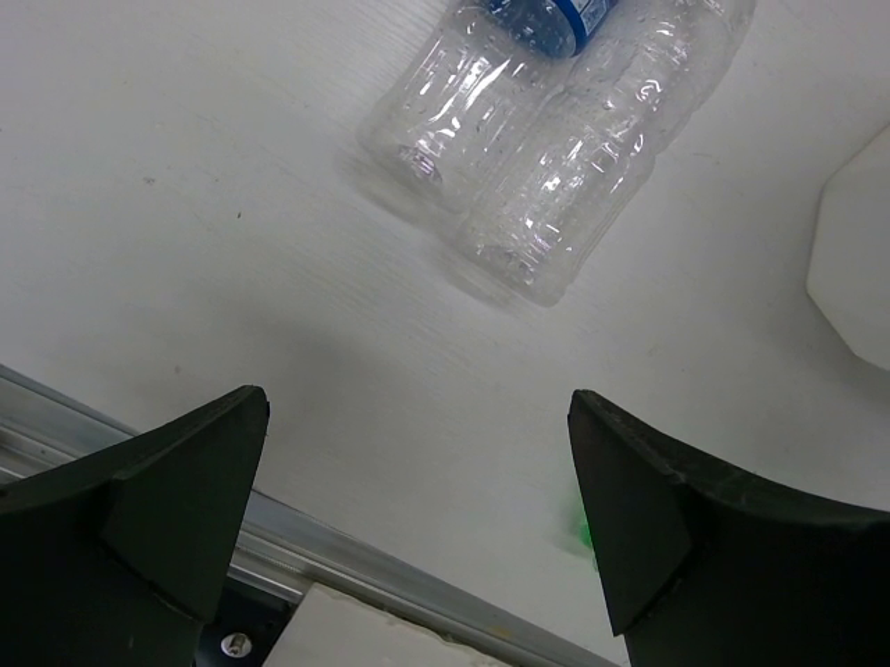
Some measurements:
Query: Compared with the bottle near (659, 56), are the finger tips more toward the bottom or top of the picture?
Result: bottom
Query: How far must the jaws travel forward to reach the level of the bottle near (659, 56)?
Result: 17.0 cm
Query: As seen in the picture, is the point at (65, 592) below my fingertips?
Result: yes
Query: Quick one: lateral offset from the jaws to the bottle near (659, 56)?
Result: right 10.5 cm
